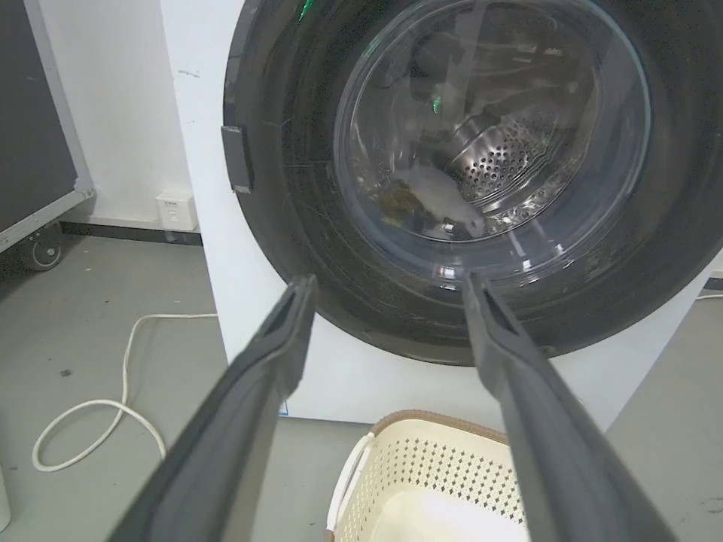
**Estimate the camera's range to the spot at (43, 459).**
Close to 60.3 cm.

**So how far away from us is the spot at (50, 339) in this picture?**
It's 82.5 cm away.

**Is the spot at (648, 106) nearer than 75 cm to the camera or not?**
yep

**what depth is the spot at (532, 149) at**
I'd say 38.1 cm.

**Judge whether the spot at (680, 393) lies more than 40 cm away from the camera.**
yep

